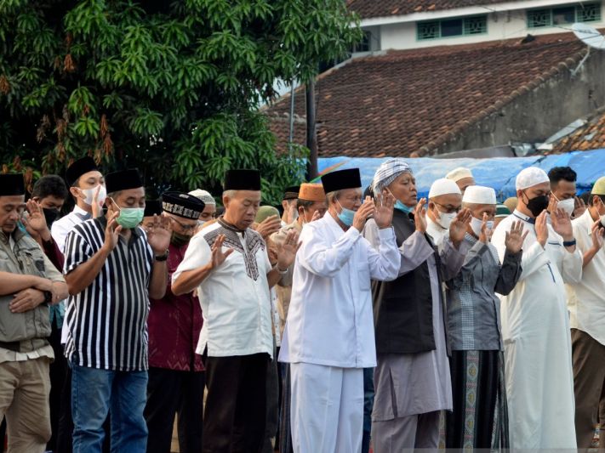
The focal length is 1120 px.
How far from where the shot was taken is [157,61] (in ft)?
45.0

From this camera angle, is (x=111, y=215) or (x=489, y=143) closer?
(x=111, y=215)

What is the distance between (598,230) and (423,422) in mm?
2521

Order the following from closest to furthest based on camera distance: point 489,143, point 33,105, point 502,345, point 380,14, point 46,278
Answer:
1. point 46,278
2. point 502,345
3. point 33,105
4. point 489,143
5. point 380,14

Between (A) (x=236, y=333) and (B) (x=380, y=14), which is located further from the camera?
(B) (x=380, y=14)

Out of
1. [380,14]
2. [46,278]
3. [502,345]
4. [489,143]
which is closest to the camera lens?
[46,278]

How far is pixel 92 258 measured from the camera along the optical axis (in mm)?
6910

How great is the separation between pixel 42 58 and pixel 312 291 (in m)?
7.46

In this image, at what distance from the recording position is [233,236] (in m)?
7.53

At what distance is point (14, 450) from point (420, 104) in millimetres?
20688

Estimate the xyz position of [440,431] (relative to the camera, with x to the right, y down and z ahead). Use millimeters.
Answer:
(1001, 1489, 8128)

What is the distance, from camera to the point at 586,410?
927 centimetres

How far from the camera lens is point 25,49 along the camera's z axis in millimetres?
13785

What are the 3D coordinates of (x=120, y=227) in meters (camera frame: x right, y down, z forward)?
(-1.13, 0.01, 6.91)

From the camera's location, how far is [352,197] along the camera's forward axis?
7.75 meters

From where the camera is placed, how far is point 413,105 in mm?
26869

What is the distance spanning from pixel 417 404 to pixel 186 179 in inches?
277

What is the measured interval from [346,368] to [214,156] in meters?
7.02

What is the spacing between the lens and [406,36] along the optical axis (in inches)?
1237

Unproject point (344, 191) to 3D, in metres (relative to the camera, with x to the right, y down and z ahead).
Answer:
(0.29, -0.24, 7.77)

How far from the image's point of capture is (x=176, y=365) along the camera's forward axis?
8.21m

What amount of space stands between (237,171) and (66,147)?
683 cm

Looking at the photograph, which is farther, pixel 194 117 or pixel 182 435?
pixel 194 117
